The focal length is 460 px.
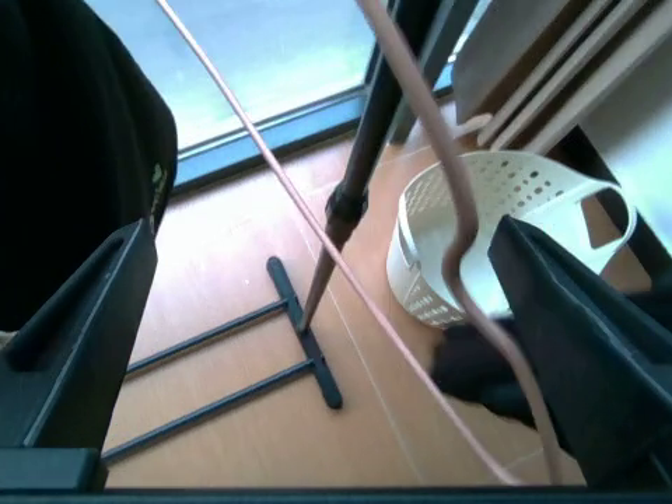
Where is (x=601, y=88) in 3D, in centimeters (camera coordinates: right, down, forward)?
(56.9, -35.3, 103.5)

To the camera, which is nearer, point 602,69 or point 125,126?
point 125,126

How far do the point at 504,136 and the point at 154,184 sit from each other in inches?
41.96

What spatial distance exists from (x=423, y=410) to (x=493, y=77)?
838mm

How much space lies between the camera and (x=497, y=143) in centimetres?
133.7

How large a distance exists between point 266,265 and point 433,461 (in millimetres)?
629

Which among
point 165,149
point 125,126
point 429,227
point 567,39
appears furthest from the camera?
point 429,227

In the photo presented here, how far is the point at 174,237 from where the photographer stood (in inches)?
46.42

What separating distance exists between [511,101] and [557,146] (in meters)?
0.307

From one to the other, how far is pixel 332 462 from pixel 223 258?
1.878 ft

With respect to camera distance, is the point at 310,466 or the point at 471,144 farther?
the point at 471,144

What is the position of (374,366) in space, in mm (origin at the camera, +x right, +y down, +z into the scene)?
(93, 288, 1167)

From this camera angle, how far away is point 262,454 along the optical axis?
1.059 metres

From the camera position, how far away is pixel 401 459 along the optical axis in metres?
1.104

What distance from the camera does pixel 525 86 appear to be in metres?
1.142

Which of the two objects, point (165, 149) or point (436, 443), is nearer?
point (165, 149)

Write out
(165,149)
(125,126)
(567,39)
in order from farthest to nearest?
1. (567,39)
2. (165,149)
3. (125,126)

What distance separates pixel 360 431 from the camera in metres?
1.111

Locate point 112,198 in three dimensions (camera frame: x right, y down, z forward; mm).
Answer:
(-184, -45, 359)

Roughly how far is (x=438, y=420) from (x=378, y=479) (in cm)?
20.6

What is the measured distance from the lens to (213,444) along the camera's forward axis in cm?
104.7

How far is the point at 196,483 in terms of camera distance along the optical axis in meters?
1.013

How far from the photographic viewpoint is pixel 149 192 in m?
0.466
